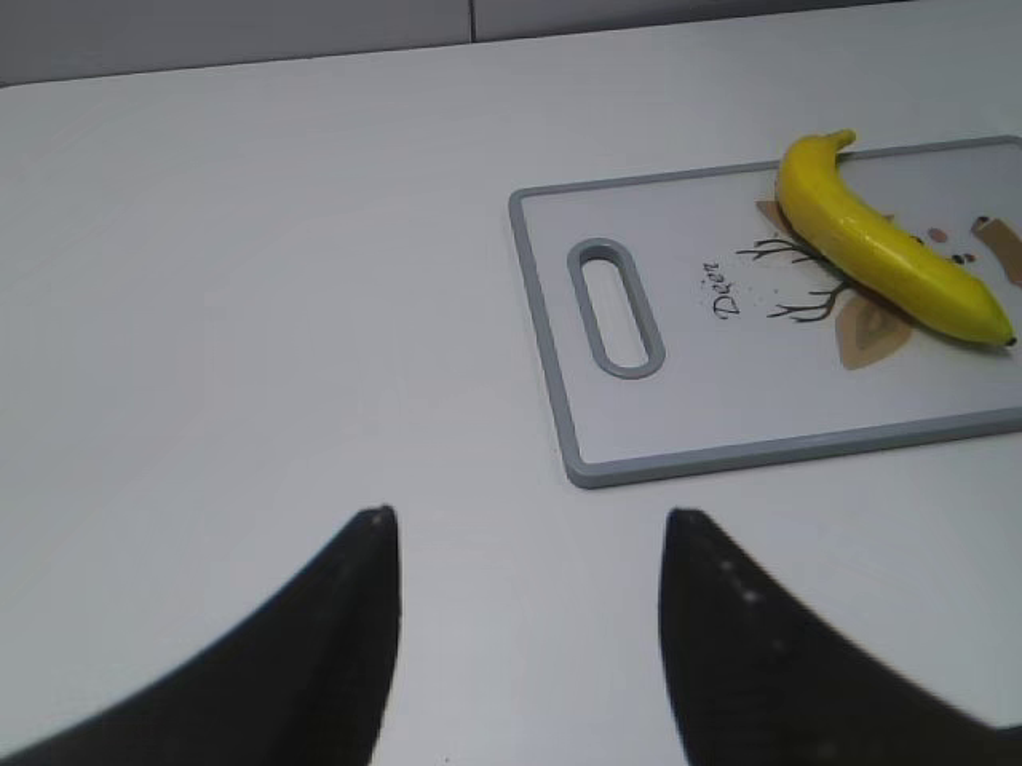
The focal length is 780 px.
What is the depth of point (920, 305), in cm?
42.2
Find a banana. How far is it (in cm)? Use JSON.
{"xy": [882, 256], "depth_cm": 42.9}
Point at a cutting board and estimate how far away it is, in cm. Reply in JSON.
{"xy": [772, 363], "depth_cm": 42.5}
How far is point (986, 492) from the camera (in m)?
0.381
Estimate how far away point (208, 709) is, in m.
0.069
